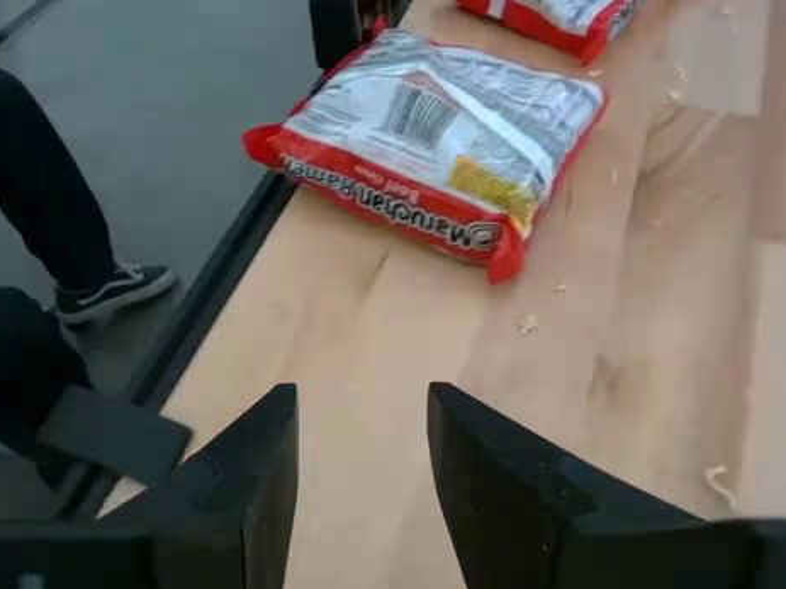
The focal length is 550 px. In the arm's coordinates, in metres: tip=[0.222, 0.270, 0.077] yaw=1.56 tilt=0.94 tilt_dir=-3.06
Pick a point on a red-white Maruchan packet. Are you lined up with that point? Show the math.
Red-white Maruchan packet: at (435, 134)
Going straight down, the gripper lands at: (382, 512)
Offset right in the image ~ 0.032 m
Offset up in the image ~ 0.137 m
Image right, in the arm's axes = (cos(yaw), sin(yaw)) = (cos(1.56), sin(1.56)) = (0.011, 1.000)
Image up, in the arm's axes = (-sin(yaw), cos(yaw)) = (-1.000, 0.011)
Move = offset right * image right + offset up * image up = 0.032 * (0.011, 1.000) + 0.137 * (-1.000, 0.011) = (-0.137, 0.034) m
Goal = tip + move = (0.222, 0.270) + (-0.137, 0.034) = (0.085, 0.304) m
Length of the move = sqrt((-0.137)**2 + 0.034**2) = 0.141 m
Lined up (within 0.02 m)? 0.141 >= 0.02, so no
